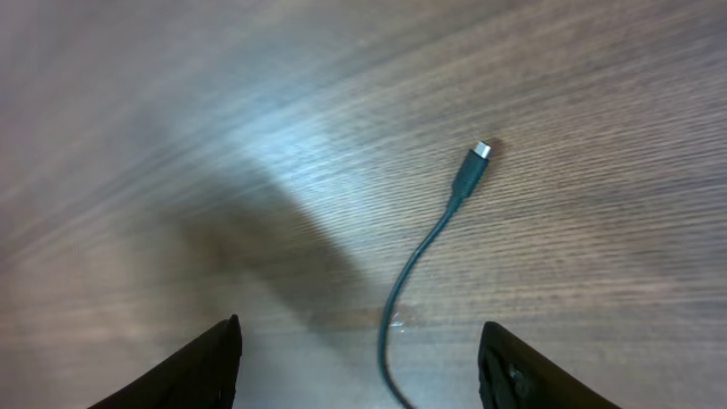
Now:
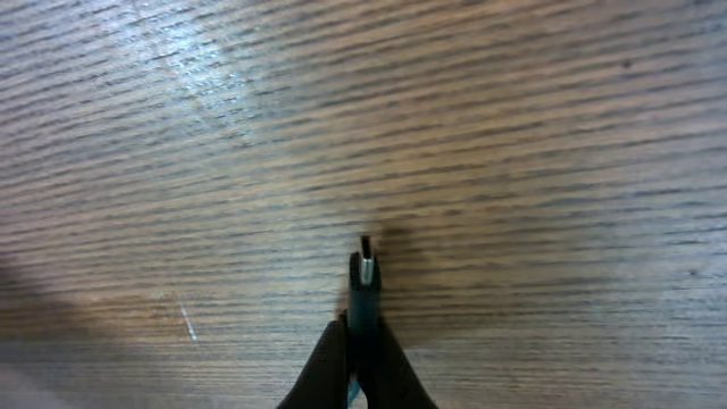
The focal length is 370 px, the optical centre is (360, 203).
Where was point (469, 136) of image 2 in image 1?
[563, 231]
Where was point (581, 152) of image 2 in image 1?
[610, 236]
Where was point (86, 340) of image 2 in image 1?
[363, 334]
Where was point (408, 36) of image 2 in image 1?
[536, 196]
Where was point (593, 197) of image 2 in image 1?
[620, 254]
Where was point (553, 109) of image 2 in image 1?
[596, 220]
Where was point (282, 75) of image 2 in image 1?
[487, 209]
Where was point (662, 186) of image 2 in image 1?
[649, 250]
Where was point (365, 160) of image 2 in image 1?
[520, 240]
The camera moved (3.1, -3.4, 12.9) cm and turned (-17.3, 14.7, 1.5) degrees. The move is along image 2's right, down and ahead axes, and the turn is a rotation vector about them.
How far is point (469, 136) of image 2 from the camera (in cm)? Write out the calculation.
Match in image 1: (563, 231)
Lens distortion: small
With the camera's turn undone = (563, 231) rotated by (17.3, -14.7, -1.5) degrees = (455, 116)
Parallax in y = 116 − 136 = -20 px
Pixels from centre = 116 − 203 = -87 px
Depth = (focal length × move down − pixels from centre × move ahead) / parallax = (370 × (-3.4) − (-87) × 12.9) / (-20) = (-1258 − (-1122.3)) / (-20) = -135.7 / (-20) = 6.8 cm
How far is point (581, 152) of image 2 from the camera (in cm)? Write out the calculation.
Match in image 1: (610, 236)
Lens distortion: small
With the camera's turn undone = (610, 236) rotated by (17.3, -14.7, -1.5) degrees = (492, 121)
Parallax in x = 492 − 581 = -89 px
Pixels from centre = 492 − 360 = 132 px
Depth = (focal length × move right − pixels from centre × move ahead) / parallax = (370 × 3.1 − 132 × 12.9) / (-89) = (1147 − 1702.8) / (-89) = -555.8 / (-89) = 6.2 cm
